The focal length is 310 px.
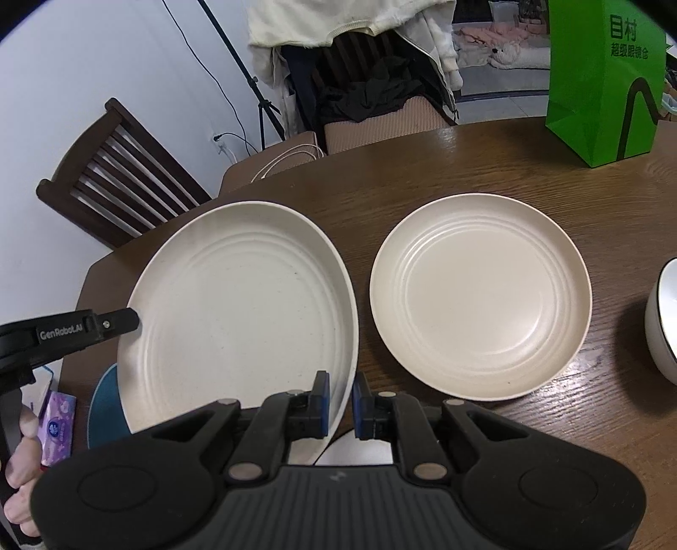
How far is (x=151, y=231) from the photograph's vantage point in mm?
500

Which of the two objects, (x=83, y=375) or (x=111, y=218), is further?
(x=111, y=218)

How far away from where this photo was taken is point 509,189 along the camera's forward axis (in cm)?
29.9

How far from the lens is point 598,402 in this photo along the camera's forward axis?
18.5 centimetres

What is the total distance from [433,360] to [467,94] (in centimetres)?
203.5

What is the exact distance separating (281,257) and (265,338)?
0.05 metres

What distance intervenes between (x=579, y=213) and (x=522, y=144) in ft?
0.42

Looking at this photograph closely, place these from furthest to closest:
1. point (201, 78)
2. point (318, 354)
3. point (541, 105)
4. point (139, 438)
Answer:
1. point (541, 105)
2. point (201, 78)
3. point (318, 354)
4. point (139, 438)

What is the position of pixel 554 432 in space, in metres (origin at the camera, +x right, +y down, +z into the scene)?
(0.169, 0.100, 0.191)

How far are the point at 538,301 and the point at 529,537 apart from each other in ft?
0.82

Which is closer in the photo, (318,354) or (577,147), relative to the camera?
(318,354)

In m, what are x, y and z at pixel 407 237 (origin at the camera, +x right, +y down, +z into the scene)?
(0.062, -0.064, 0.286)

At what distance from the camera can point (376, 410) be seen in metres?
0.10

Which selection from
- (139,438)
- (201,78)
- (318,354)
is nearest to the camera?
(139,438)

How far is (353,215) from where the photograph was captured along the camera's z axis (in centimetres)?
34.8

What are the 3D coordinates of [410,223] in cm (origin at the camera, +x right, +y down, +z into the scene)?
(6.6, -7.8, 28.6)

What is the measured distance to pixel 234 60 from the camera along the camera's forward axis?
3.317ft

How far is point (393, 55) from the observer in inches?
31.33

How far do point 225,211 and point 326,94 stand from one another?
940mm

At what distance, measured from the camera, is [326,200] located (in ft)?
1.23

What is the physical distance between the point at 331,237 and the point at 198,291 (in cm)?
18.4

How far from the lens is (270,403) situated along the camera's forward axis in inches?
3.61
